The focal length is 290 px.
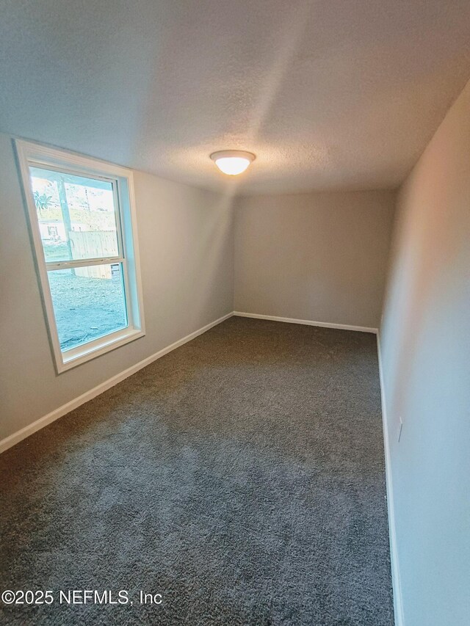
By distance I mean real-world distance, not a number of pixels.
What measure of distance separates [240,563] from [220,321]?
3729 mm

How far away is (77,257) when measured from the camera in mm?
2553

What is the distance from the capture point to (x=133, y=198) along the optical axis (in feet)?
9.45

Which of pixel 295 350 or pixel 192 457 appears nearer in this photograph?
pixel 192 457

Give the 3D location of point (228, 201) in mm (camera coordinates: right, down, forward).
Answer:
(-100, -1787, 4598)

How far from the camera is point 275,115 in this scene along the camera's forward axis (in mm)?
1493

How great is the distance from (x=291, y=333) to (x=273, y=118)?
329cm

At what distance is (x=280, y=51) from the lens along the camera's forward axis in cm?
96

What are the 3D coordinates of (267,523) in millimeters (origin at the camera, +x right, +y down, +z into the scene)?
(180, 1162, 1584)

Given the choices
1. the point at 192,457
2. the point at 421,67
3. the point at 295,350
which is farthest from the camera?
the point at 295,350

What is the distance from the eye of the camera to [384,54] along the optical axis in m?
0.98

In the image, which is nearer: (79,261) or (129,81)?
(129,81)

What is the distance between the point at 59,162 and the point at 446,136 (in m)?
2.60

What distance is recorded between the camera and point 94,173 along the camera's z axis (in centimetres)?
258

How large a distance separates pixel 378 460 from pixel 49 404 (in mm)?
2588

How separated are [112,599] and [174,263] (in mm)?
3007

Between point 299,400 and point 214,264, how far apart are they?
8.33 ft

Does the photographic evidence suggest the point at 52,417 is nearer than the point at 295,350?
Yes

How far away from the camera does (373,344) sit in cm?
400

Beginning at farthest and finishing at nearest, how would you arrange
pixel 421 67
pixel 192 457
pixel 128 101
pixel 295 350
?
pixel 295 350 → pixel 192 457 → pixel 128 101 → pixel 421 67

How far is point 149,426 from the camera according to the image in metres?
2.36

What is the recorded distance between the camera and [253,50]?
0.96 m

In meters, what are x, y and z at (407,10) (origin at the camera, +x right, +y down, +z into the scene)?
(0.46, -0.81, 0.77)
